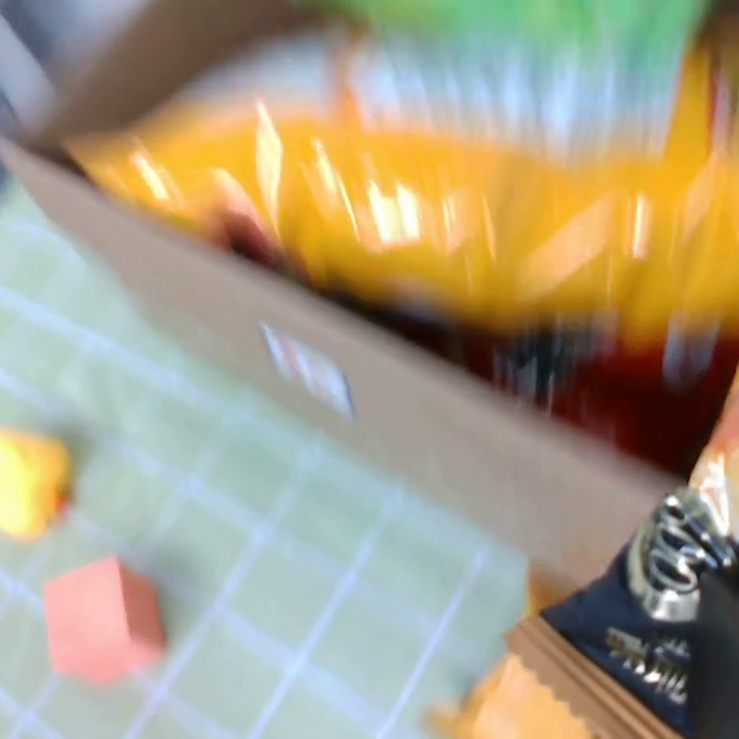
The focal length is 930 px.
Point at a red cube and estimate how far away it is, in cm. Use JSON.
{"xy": [102, 607], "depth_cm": 38.0}
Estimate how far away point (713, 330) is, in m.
0.307
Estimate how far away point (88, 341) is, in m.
0.486
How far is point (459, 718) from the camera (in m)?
0.372
